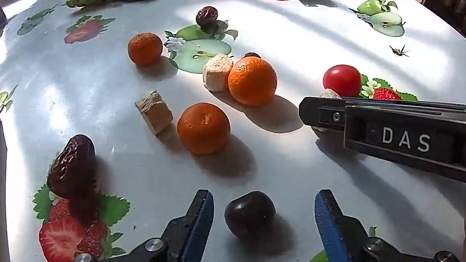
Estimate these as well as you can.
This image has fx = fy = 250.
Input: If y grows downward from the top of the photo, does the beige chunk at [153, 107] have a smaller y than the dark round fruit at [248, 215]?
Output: yes
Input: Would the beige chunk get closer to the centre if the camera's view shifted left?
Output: yes
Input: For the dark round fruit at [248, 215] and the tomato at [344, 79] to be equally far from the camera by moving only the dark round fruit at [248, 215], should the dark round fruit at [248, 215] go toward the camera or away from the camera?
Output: away from the camera
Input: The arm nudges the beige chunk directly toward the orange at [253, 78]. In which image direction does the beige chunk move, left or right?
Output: right
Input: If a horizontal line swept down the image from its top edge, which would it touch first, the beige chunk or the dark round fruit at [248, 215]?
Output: the beige chunk
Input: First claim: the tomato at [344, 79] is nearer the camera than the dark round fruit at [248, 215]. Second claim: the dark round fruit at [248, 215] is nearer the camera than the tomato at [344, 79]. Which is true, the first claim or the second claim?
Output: the second claim
